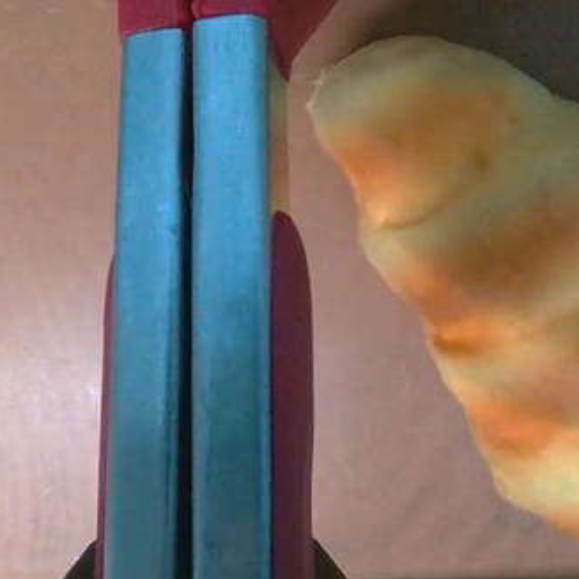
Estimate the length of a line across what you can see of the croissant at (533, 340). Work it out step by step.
Real span ≈ 7.9 cm
Edge pixels: (533, 80), (533, 512)
Span in pixels = 512 - 80 = 432 px
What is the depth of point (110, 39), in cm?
14.4
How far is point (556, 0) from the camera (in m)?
0.124
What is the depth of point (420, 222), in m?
0.119
